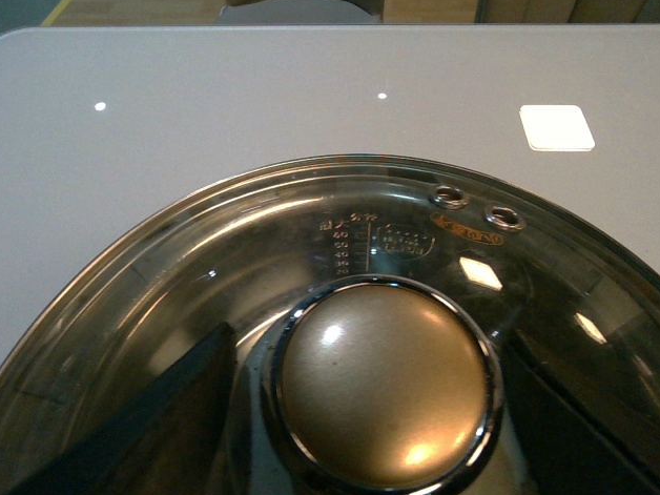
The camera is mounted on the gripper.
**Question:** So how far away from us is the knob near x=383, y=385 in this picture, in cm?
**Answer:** 7.9 centimetres

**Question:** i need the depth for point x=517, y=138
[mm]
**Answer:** 407 millimetres

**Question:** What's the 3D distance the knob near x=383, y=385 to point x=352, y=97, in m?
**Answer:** 0.416 metres

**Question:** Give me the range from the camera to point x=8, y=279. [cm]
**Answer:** 33.4 centimetres

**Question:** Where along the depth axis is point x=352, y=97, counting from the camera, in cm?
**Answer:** 45.0 centimetres

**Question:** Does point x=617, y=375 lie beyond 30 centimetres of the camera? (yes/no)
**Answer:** no

